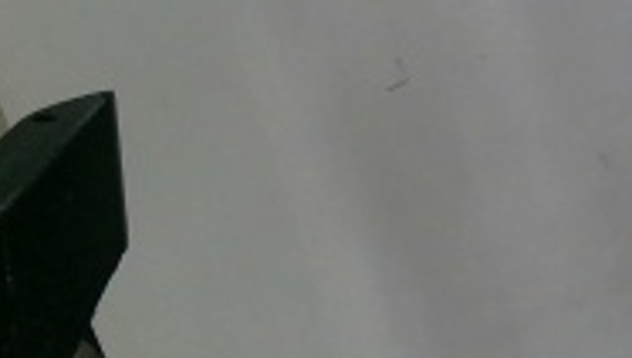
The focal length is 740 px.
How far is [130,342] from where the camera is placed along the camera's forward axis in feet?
0.654

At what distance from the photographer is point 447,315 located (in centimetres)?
18.8

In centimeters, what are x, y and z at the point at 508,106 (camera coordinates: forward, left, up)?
(17.6, -4.7, 1.8)

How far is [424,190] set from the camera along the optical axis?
0.599 feet

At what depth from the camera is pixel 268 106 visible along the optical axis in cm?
18.3

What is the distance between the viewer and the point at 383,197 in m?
0.184

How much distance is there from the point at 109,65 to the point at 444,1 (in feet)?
0.281

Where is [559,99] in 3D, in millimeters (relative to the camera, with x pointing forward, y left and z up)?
(175, -58, 19)

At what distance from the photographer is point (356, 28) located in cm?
17.7

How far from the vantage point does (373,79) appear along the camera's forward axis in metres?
0.179

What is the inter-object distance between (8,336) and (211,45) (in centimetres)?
12.0

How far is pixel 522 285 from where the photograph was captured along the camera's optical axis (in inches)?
7.24

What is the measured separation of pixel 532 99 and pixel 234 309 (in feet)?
0.300

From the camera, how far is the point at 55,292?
0.083 m

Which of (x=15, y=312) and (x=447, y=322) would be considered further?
(x=447, y=322)

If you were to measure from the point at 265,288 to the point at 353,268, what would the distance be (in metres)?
0.023

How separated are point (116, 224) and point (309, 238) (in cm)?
8.9

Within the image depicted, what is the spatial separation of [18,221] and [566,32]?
13.8cm

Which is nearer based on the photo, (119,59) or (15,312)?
(15,312)

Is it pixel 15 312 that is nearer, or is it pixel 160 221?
pixel 15 312

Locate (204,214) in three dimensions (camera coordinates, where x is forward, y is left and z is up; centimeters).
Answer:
(19.0, 2.8, -0.9)
